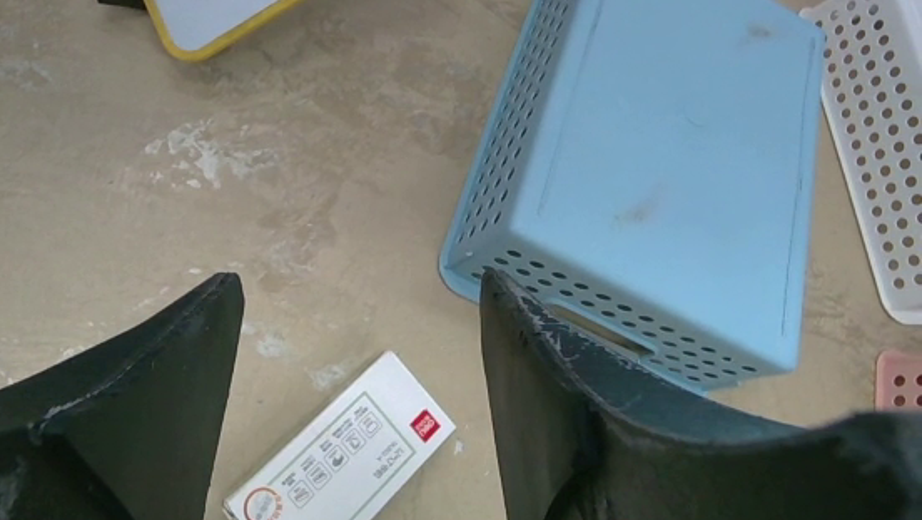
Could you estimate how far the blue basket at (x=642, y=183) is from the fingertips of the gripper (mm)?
about 274 mm
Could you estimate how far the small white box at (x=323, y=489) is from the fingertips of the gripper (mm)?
about 214 mm
